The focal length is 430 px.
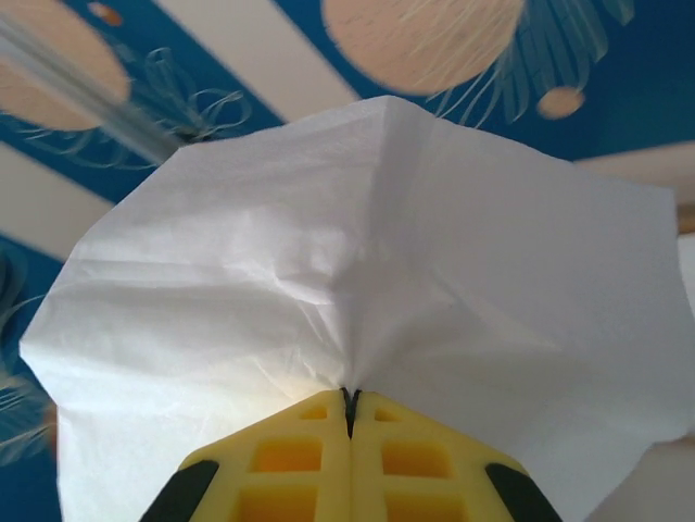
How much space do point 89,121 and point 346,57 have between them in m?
0.44

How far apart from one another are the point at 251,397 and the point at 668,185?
0.51 m

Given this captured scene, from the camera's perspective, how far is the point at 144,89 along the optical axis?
23.63 inches

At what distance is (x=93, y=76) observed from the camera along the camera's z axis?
2.014ft

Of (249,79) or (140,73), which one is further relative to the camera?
(140,73)

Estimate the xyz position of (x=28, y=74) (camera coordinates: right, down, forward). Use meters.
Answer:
(-0.441, -0.260, 0.589)

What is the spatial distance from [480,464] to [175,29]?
54.4 centimetres

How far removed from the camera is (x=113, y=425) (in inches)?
4.61

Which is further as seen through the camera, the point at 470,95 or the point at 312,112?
the point at 312,112

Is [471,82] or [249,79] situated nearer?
[471,82]

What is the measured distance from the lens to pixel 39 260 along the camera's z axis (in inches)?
23.40

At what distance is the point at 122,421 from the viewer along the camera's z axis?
11.6 centimetres

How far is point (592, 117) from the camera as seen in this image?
398 mm

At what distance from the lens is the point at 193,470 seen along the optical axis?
6.1cm

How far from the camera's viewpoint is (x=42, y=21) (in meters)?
0.54

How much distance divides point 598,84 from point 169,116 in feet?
1.85

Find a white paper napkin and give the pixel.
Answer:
[358,251]

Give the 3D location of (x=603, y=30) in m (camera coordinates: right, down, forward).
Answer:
(0.198, -0.176, 0.324)
